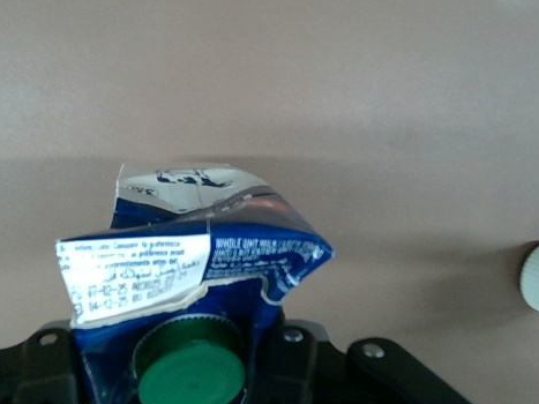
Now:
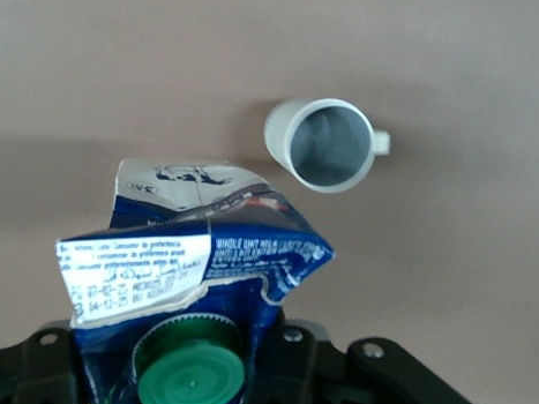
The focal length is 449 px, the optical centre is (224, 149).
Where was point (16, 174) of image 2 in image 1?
hidden
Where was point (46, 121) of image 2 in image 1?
[308, 302]
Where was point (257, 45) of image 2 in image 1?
[497, 199]
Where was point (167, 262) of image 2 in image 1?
moved
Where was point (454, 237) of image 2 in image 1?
out of view
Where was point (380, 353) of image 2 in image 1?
on the gripper
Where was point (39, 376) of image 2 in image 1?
on the gripper
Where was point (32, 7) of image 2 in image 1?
[291, 195]
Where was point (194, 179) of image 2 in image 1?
moved
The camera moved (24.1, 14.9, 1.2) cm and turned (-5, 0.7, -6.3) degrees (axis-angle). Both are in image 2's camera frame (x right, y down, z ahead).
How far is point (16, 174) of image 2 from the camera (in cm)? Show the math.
In image 1: hidden, so can't triangulate
Estimated depth ≈ 45.0 cm
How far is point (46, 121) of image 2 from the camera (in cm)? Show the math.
In image 1: (308, 302)
Lens distortion: small
Without the rotation = (308, 302) rotated by (5, -0.7, 6.3) degrees = (286, 267)
Shift in x = 286 − 46 = 240 px
Pixels from centre = 286 − 224 = 62 px
Depth = (focal length × move right − pixels from centre × move ahead) / shift = (449 × 24.1 − 62 × 1.2) / 240 = (10820.9 − 74.4) / 240 = 10746.5 / 240 = 44.8 cm
